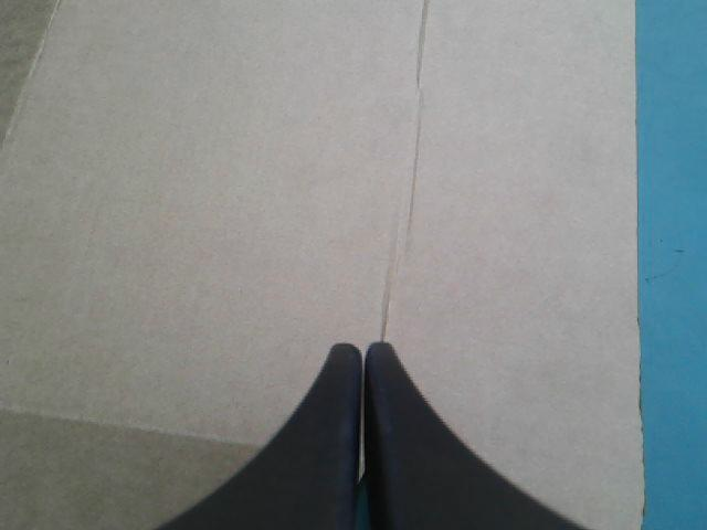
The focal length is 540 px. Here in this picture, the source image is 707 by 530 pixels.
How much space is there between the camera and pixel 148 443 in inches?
8.42

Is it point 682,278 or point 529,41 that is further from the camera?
point 529,41

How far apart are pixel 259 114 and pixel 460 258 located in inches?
4.58

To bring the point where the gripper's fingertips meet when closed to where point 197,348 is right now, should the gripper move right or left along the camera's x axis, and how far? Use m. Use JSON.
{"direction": "left", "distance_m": 0.065}

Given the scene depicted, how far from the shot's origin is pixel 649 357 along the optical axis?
0.218m

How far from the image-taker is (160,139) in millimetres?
258

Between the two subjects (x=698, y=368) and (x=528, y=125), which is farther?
(x=528, y=125)

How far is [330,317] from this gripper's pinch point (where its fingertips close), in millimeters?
106

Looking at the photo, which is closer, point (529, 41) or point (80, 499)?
point (80, 499)

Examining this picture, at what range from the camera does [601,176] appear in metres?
0.244

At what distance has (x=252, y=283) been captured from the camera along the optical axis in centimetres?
23.4

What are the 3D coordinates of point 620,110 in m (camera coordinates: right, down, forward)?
(0.123, -0.059, 0.253)

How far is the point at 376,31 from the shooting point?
274 mm

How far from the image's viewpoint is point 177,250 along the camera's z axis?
23.9 cm

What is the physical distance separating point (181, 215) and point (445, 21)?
160 mm

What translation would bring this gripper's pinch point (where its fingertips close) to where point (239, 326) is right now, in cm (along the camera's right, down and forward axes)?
(-4.9, 0.4, 10.5)

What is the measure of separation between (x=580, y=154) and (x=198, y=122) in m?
0.177

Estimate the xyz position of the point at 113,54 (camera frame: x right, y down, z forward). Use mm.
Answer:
(-119, -92, 275)

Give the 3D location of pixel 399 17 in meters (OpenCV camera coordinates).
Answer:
(0.024, -0.112, 0.276)

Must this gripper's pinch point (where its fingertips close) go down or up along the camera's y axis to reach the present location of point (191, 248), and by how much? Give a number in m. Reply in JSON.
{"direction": "up", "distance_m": 0.028}

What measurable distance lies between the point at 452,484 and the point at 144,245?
0.665ft

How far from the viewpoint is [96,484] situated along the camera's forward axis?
8.23 inches

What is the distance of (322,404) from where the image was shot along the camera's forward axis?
0.091 meters

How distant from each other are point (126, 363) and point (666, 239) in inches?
9.09

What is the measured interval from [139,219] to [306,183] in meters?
0.076
